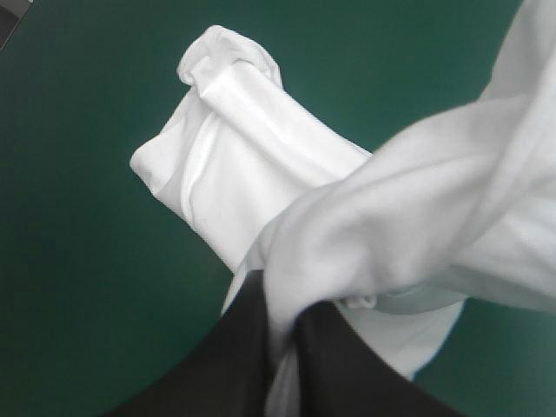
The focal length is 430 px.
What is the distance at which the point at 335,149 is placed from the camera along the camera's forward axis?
31.9 centimetres

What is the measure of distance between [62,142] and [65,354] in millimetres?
224

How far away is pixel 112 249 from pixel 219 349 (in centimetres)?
34.9

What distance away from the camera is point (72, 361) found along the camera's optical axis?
378mm

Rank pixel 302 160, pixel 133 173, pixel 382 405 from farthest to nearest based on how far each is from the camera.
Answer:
pixel 133 173
pixel 302 160
pixel 382 405

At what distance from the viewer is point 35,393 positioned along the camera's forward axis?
38.6 cm

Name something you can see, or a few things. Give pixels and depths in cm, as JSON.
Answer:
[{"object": "T-shirt", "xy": [261, 166], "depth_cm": 34.2}]

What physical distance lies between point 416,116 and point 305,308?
0.819ft

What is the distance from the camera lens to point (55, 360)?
38.7 centimetres

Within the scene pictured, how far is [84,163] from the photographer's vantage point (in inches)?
17.77

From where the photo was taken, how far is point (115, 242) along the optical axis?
399mm

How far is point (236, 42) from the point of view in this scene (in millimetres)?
367

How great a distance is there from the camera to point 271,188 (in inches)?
13.02

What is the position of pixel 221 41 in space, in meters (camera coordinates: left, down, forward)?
(0.047, -0.124, 0.362)

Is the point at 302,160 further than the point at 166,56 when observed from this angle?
No

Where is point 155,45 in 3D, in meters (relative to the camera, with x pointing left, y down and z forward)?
(0.129, -0.153, 0.461)

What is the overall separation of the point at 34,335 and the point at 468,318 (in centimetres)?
37.8

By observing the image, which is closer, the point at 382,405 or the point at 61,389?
the point at 382,405
